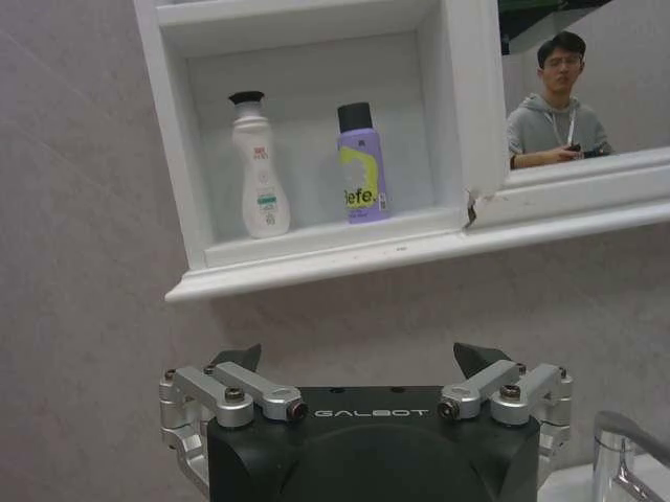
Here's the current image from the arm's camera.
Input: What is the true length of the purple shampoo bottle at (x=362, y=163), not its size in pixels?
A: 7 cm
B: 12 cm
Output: B
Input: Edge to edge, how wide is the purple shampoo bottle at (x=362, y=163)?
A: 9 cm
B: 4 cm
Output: B
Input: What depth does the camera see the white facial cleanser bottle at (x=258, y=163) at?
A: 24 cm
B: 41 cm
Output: B
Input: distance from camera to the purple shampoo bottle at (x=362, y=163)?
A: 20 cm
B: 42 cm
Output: B
